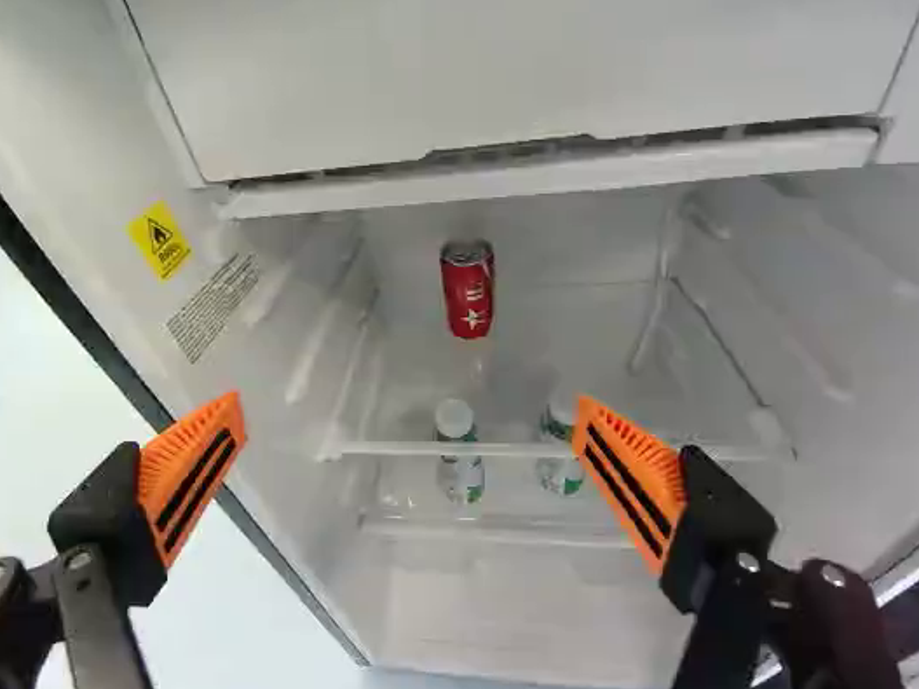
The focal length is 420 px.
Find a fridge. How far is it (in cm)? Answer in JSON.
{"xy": [49, 103], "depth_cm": 16.1}
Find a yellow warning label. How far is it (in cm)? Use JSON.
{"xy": [163, 238], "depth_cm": 21.8}
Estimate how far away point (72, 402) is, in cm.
111.8
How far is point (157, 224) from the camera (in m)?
0.215
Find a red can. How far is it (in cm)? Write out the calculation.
Pixel: (466, 290)
Edge pixels: (467, 243), (467, 339)
Apparent size = 339 − 243 = 96 px
Real size ≈ 10.7 cm
Distance from the camera = focal length × real size ÷ apparent size = 420 × 10.7 ÷ 96 = 46.8 cm
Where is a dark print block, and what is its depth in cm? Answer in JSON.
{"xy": [211, 309], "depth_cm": 25.4}
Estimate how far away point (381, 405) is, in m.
0.564
